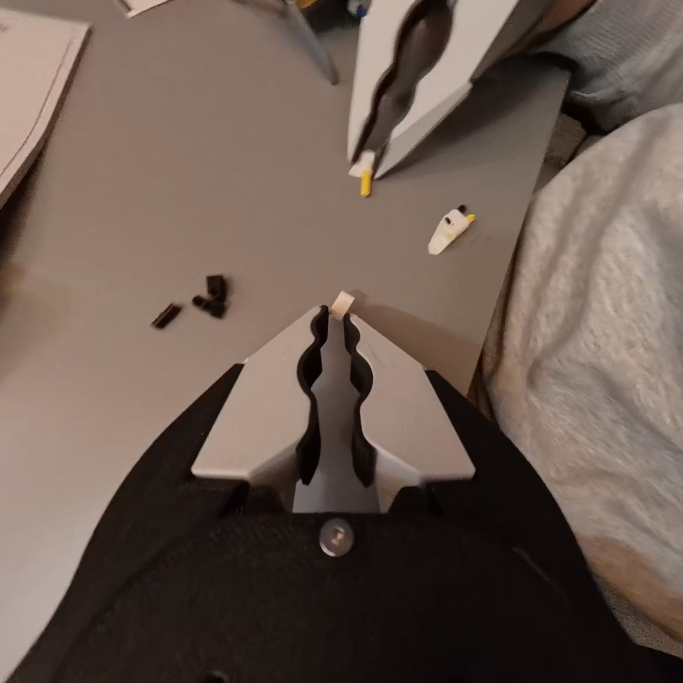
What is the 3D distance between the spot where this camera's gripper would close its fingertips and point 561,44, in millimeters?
264

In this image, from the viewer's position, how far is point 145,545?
0.052 metres

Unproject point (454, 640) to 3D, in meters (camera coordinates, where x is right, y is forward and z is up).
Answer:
(0.016, 0.040, -0.041)

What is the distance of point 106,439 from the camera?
140 millimetres

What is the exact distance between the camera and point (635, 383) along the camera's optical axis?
5.31 inches

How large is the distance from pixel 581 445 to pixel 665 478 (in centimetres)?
3.5

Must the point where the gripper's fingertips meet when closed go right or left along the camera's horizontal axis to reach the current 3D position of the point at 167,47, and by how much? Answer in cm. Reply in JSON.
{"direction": "left", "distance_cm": 12.1}

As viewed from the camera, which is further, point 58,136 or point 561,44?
point 561,44

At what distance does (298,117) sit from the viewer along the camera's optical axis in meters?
0.195

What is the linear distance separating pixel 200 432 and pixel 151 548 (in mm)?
26

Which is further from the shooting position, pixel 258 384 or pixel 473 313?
pixel 473 313

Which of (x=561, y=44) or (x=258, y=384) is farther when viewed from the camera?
(x=561, y=44)

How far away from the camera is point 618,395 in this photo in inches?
5.94

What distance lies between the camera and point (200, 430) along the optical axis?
74 mm

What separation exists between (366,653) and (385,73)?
22.4 cm

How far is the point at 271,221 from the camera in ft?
0.575

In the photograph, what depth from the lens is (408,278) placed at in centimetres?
17.5

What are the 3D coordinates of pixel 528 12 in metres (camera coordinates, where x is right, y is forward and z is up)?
(0.087, 0.133, 0.153)

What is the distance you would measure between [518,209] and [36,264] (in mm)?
292

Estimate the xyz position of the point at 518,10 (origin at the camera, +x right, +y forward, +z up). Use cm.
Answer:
(8.2, 13.3, 15.4)

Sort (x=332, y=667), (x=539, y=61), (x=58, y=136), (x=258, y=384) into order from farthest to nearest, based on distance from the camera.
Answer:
(x=539, y=61) > (x=58, y=136) > (x=258, y=384) > (x=332, y=667)

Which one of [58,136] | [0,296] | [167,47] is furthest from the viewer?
[167,47]

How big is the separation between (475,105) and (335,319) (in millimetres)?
196

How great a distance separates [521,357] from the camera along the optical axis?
185mm

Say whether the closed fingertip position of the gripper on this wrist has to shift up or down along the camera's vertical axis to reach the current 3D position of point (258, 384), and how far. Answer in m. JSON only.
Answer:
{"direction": "down", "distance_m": 0.028}

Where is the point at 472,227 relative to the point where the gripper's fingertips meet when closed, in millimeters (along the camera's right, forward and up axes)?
(86, 34, 60)

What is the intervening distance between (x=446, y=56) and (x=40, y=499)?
0.291 metres
